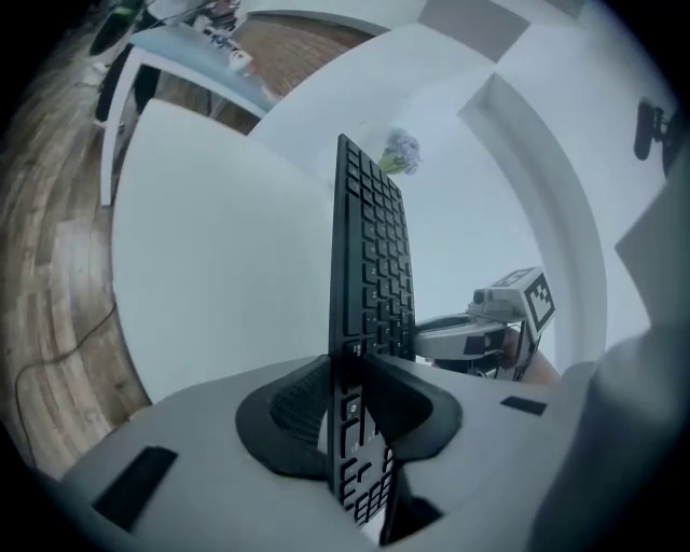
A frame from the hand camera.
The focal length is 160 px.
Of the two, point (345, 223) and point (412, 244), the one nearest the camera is point (345, 223).
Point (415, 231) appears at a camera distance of 0.504 m.
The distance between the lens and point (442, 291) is 0.498 m.
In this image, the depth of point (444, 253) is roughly 0.481 m.
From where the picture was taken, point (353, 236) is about 0.122 m away.
